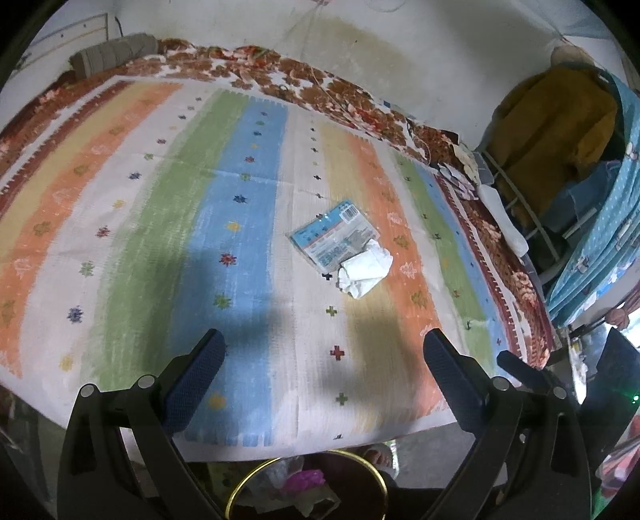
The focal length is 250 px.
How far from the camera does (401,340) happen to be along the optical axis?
35.7cm

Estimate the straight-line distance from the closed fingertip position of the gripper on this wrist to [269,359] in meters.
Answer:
0.158

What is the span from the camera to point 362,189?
546mm

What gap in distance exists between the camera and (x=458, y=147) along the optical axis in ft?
3.456

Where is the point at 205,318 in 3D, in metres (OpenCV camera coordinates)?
(-0.134, 0.061, 0.252)

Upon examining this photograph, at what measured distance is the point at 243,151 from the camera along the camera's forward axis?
43.8 cm

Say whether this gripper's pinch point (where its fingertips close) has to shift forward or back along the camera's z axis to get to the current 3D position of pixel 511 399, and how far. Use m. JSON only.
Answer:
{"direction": "back", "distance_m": 0.078}

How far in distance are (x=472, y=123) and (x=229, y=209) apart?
1.395 meters

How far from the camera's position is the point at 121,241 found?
23.8cm

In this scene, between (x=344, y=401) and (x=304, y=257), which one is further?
(x=304, y=257)

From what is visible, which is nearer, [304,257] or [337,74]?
[304,257]

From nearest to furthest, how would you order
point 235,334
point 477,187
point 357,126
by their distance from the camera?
1. point 235,334
2. point 357,126
3. point 477,187

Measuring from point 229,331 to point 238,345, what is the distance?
1.9cm

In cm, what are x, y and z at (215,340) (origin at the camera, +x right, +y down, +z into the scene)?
(-4.8, 3.4, 9.9)

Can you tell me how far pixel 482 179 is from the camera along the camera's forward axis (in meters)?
1.043

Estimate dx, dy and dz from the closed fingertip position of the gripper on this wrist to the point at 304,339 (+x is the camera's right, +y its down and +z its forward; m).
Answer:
(-0.024, 0.056, 0.158)

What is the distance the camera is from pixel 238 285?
0.293 m

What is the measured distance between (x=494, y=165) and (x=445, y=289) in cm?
107.6

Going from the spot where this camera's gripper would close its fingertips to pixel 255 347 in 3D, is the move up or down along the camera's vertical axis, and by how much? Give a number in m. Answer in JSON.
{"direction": "down", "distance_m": 0.059}

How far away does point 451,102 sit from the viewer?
37.26 inches

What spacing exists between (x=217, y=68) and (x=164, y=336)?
2.973ft

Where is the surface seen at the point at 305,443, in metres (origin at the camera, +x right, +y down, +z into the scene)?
(-0.022, 0.206, 0.229)

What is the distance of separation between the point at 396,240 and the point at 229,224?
334 mm

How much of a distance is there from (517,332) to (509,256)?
14.52 inches

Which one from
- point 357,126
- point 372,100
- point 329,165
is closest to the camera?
point 329,165

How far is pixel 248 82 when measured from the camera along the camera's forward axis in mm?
640

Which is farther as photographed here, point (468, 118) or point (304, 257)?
point (468, 118)
